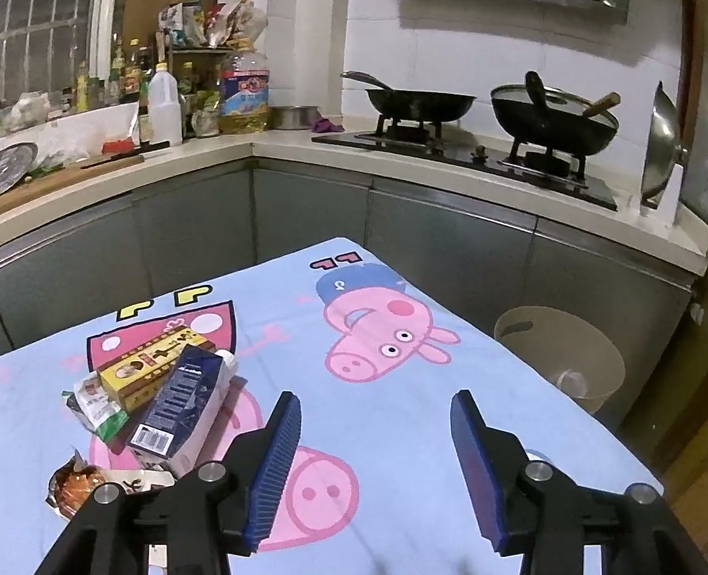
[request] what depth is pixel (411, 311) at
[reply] 481 mm.
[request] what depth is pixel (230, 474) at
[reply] 75 mm.
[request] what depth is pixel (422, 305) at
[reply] 491 mm.
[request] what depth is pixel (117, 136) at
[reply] 963 mm.
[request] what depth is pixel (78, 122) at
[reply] 864 mm.
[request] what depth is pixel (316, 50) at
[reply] 1191 mm.
